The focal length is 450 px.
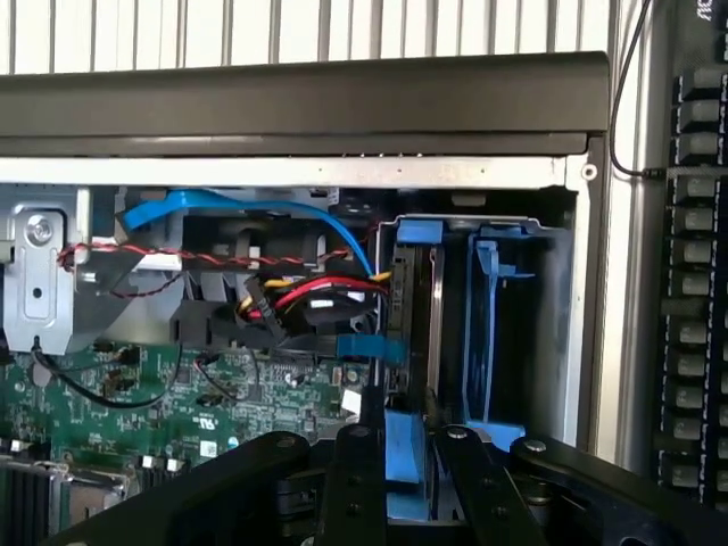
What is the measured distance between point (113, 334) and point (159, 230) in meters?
0.173

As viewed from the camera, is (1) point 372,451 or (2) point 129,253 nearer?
(1) point 372,451

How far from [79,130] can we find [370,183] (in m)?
0.122

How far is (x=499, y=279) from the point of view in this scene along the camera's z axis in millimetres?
191

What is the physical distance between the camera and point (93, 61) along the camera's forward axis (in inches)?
14.77

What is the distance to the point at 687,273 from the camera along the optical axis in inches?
10.37

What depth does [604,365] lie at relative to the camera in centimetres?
30.0

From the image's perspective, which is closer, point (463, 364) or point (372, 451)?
point (372, 451)

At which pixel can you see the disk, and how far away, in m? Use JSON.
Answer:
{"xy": [412, 330], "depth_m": 0.175}

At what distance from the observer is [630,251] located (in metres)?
0.301

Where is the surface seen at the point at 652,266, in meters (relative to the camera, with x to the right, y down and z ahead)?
(0.191, -0.007, 0.293)

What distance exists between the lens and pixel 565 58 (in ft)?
0.486

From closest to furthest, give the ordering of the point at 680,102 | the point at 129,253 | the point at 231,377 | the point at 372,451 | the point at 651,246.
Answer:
the point at 372,451 < the point at 129,253 < the point at 680,102 < the point at 651,246 < the point at 231,377

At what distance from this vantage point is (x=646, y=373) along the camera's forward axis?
293 millimetres

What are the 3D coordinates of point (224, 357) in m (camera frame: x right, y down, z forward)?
(-0.104, 0.060, 0.335)

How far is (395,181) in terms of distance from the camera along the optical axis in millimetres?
156

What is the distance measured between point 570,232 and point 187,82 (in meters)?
0.154

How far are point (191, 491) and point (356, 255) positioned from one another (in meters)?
0.157
